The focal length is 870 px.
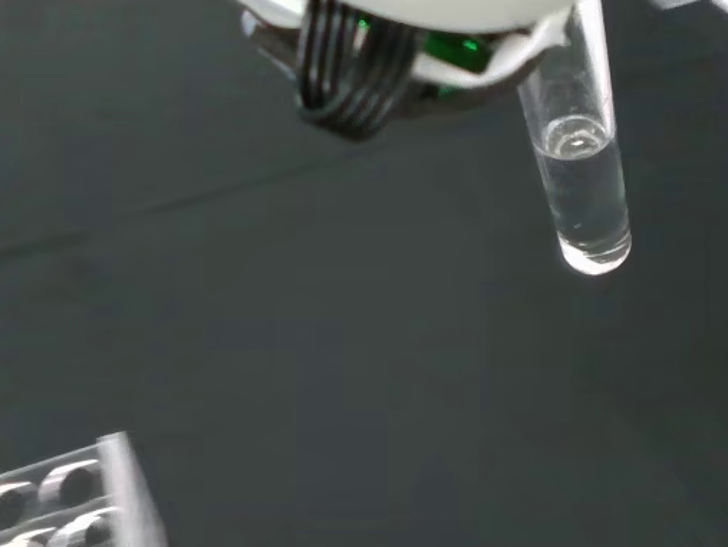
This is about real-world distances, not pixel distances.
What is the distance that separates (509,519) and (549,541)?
0.063 feet

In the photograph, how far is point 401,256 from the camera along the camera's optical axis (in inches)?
19.32

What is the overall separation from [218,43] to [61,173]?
16.6cm

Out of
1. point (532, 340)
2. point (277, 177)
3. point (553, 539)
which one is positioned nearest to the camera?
point (553, 539)

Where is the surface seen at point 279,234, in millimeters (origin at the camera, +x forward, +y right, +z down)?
(503, -48, -22)

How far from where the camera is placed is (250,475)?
0.395 metres

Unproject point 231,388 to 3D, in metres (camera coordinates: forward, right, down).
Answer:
(0.429, -0.064, 0.056)

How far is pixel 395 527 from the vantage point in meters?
0.378

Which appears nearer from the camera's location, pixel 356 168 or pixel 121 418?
pixel 121 418

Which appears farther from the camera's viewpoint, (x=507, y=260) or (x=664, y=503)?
(x=507, y=260)

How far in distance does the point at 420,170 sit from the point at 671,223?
0.152 m

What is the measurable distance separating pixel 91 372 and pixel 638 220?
31.4cm

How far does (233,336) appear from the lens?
1.480ft

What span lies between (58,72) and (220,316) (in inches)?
10.22

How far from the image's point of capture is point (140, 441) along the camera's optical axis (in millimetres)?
409

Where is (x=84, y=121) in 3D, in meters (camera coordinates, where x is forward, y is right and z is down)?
(0.577, -0.180, -0.098)

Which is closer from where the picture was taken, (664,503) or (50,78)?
(664,503)

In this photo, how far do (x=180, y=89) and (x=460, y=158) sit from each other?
0.197m

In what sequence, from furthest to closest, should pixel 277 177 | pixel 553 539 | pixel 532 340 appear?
pixel 277 177
pixel 532 340
pixel 553 539

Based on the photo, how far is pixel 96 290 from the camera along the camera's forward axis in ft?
1.557

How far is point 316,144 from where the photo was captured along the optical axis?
1.837 ft

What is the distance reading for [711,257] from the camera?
49.0 centimetres

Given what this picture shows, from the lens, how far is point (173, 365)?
43.9cm
